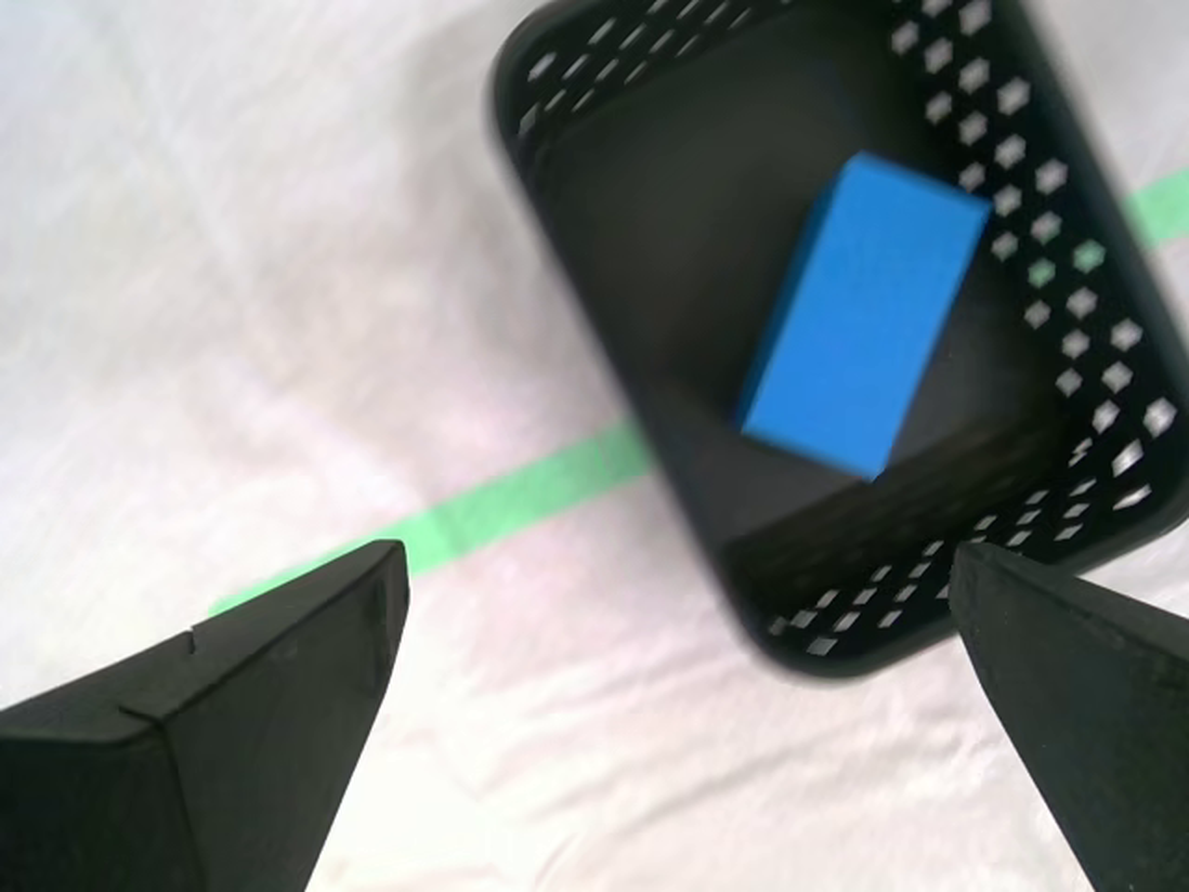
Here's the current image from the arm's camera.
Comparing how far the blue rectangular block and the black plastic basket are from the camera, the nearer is the blue rectangular block.
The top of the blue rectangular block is 4.3 centimeters above the table.
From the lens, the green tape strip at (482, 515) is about 25.2 centimeters away.
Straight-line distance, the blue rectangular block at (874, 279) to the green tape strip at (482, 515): 14.6 centimeters.
